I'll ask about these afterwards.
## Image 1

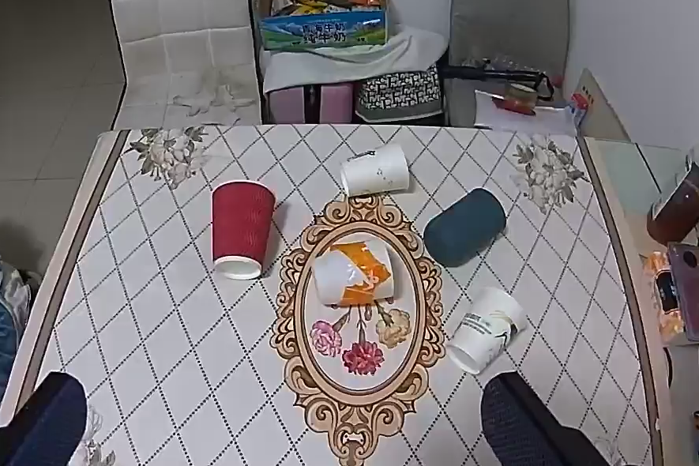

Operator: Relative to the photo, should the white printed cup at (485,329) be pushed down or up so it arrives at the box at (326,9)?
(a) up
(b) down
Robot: (a) up
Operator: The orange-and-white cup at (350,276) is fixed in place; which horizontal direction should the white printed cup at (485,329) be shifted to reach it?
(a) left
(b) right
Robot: (a) left
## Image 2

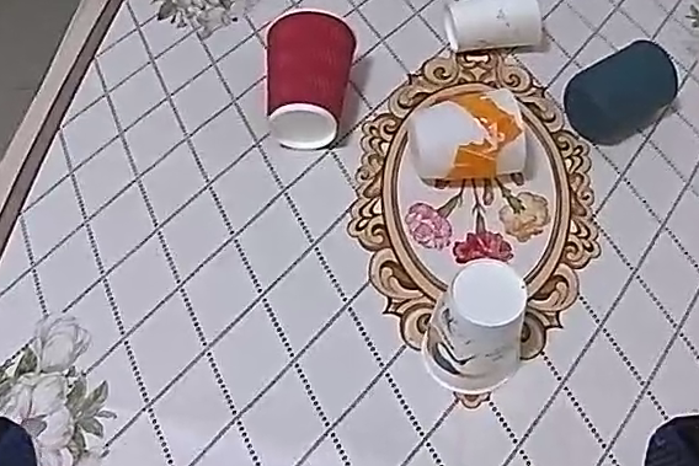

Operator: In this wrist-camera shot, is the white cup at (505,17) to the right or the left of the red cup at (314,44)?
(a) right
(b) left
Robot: (a) right
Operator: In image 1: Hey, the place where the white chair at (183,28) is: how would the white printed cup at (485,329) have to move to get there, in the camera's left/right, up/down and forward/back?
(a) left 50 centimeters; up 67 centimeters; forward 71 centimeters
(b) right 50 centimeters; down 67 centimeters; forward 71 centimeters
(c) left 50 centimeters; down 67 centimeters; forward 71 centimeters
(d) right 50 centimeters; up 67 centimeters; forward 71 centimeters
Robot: (a) left 50 centimeters; up 67 centimeters; forward 71 centimeters
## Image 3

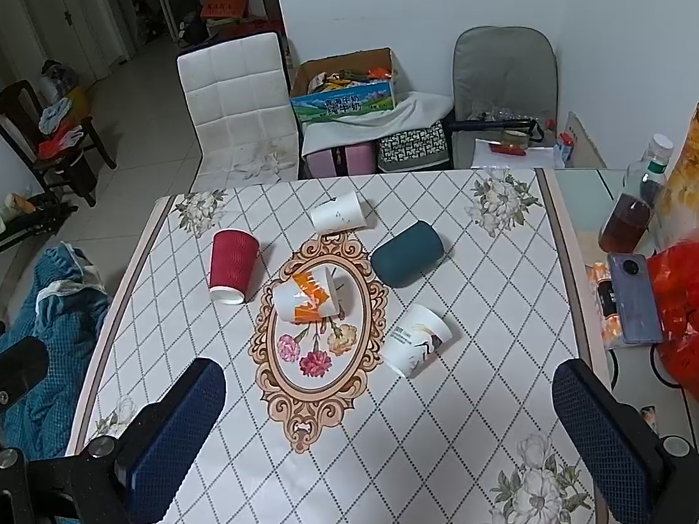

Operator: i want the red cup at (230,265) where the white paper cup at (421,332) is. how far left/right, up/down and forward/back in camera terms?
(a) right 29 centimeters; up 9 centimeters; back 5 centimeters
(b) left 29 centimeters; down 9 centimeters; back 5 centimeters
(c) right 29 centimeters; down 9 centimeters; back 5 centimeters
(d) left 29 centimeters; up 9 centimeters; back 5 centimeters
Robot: (c) right 29 centimeters; down 9 centimeters; back 5 centimeters
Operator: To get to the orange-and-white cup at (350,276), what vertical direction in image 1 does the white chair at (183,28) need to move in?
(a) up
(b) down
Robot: (b) down
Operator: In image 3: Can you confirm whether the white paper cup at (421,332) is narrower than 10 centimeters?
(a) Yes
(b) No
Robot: (a) Yes
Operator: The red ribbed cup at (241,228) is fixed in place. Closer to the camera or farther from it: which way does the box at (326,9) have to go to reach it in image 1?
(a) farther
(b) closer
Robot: (b) closer
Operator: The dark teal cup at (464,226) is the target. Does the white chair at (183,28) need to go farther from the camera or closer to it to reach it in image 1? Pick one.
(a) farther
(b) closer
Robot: (b) closer
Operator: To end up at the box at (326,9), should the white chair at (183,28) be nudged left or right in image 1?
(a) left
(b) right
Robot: (b) right
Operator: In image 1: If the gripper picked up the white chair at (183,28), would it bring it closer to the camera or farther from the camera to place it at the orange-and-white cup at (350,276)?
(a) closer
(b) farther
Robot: (a) closer
